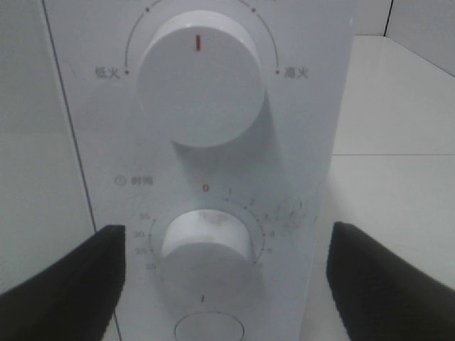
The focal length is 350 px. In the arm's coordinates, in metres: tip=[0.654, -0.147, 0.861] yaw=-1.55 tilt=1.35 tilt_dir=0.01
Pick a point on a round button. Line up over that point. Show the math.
Round button: pixel (207, 329)
Spot straight below the gripper: (224, 310)
Error right in the picture ≈ -0.006 m
Error up in the picture ≈ 0.018 m (measured parallel to the ground, though from here the point appears below the landing spot)
Picture right, in the arm's axes = (cos(yaw), sin(yaw)) = (cos(-1.55), sin(-1.55)) = (0.021, -1.000)
Picture up, in the arm's axes = (-sin(yaw), cos(yaw)) = (1.000, 0.021)
Move = error right × picture right + error up × picture up = -0.006 × (0.021, -1.000) + 0.018 × (1.000, 0.021) = (0.018, 0.006) m
Target = tip + move = (0.654, -0.147) + (0.018, 0.006) = (0.672, -0.141) m
Distance to move = √(0.018² + 0.006²) = 0.019 m
Lined up before moving (within 0.02 m)? 0.019 < 0.02, so yes
